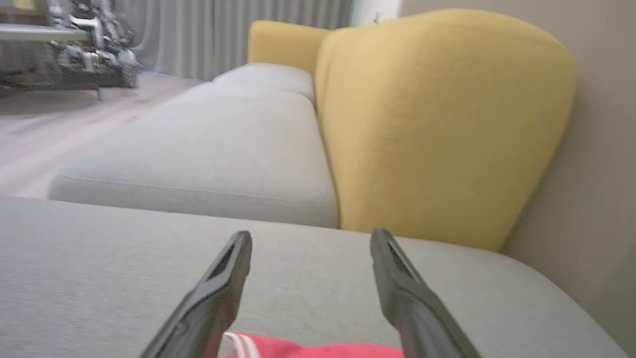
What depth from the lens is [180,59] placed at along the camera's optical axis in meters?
3.493

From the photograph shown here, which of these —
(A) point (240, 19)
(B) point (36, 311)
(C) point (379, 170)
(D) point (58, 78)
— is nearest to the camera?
(B) point (36, 311)

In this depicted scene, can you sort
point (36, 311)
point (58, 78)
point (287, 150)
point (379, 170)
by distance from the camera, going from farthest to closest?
1. point (58, 78)
2. point (287, 150)
3. point (379, 170)
4. point (36, 311)

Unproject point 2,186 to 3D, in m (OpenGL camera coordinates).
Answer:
(-1.162, -0.020, -1.018)

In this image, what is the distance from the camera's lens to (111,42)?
8.331 feet

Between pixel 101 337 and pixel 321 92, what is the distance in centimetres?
155.8

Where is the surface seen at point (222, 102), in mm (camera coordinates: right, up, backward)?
(-319, 254, -1017)

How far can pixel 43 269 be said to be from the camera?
10.05 inches

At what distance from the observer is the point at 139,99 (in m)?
2.372

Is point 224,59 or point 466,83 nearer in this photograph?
point 466,83

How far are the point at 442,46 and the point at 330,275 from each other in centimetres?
35.5

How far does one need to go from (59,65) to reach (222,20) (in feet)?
5.391

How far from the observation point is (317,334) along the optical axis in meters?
0.241

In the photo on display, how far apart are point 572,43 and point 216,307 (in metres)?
0.684

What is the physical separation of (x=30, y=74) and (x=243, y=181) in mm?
3144

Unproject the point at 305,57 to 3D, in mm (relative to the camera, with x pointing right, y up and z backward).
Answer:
(-111, 1016, -2644)

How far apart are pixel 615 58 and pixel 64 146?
75.43 inches

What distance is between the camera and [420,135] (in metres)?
0.473

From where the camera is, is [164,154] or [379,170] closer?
[379,170]

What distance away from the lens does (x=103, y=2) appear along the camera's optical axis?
2.421 meters

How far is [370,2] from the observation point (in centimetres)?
239.3

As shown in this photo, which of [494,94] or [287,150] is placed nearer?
[494,94]

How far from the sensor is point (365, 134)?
1.784 feet
